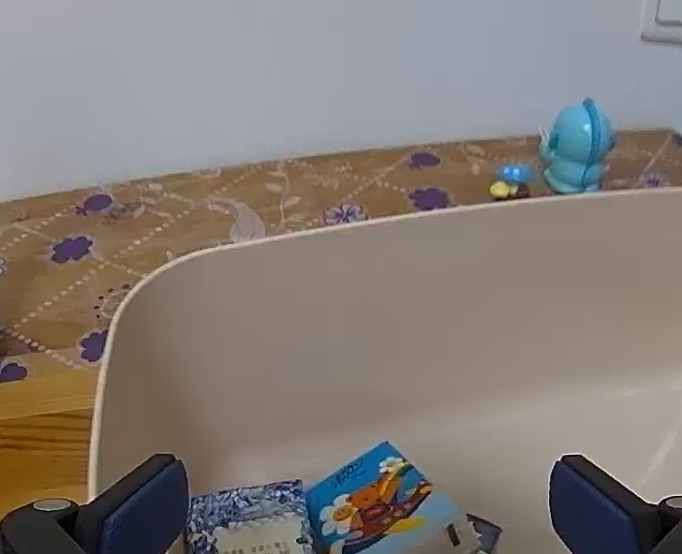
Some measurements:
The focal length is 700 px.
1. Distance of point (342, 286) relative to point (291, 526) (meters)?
0.092 m
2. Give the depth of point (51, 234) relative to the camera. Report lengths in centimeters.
46.6 cm
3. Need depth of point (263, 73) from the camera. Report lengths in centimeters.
49.7 cm
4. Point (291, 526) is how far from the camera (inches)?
9.6 in
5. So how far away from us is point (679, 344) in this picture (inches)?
12.8 in
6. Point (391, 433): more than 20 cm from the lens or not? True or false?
true
